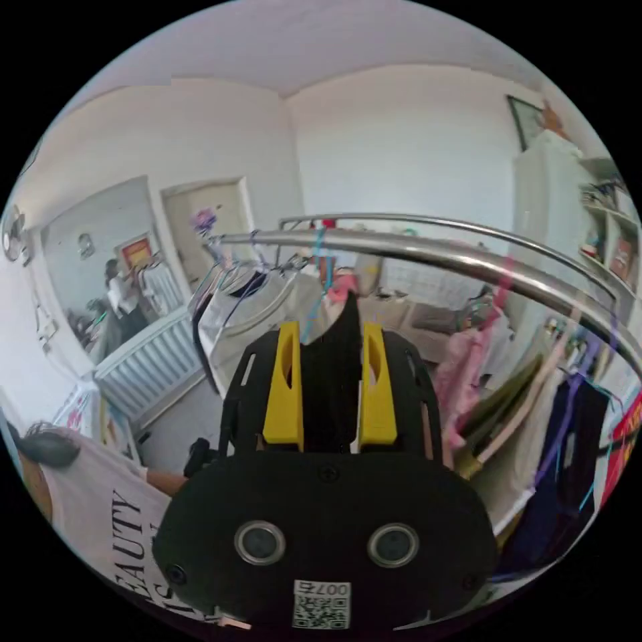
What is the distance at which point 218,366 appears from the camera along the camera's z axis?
387 mm

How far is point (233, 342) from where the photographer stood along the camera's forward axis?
41.1 centimetres

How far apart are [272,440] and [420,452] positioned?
2.08 inches

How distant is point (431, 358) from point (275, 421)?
1557 millimetres

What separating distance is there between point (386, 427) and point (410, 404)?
15 millimetres

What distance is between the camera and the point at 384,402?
69 millimetres

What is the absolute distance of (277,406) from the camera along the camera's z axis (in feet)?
0.23

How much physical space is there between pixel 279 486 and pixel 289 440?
19 millimetres

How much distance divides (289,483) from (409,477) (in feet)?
0.11

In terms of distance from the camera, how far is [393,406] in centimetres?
6.7

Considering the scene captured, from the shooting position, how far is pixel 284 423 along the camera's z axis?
0.209 feet

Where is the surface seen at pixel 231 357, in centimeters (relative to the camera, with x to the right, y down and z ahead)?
(-21.3, 6.5, 40.8)

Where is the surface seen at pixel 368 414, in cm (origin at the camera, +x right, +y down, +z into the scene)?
(1.7, 3.2, 6.6)

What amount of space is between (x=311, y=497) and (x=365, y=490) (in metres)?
0.01

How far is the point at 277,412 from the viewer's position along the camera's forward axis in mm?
67

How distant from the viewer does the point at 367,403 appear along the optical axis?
0.227ft

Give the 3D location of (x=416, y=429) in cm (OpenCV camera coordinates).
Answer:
(3.5, 3.7, 6.0)

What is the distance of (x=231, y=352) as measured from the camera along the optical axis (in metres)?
0.41
